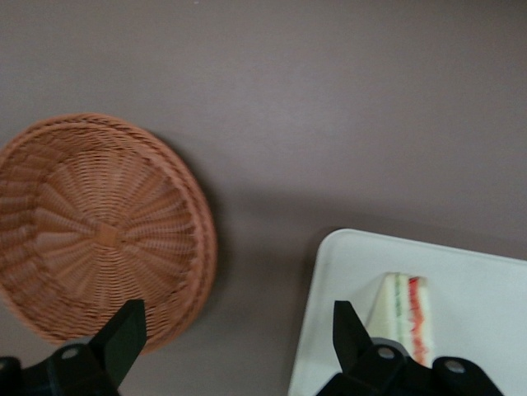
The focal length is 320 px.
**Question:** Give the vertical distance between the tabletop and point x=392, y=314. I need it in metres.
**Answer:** 0.04

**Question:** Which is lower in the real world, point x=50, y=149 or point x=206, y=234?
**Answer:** point x=50, y=149

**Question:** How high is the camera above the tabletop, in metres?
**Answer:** 0.39

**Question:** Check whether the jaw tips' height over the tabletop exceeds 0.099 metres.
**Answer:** Yes.

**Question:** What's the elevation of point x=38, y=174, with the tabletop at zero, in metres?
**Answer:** 0.02

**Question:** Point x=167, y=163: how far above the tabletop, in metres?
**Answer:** 0.06

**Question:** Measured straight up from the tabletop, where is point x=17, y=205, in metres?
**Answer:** 0.03

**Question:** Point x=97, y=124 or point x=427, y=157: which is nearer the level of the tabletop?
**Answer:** point x=427, y=157

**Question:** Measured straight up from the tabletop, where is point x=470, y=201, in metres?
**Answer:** 0.00

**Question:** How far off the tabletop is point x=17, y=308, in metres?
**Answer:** 0.05

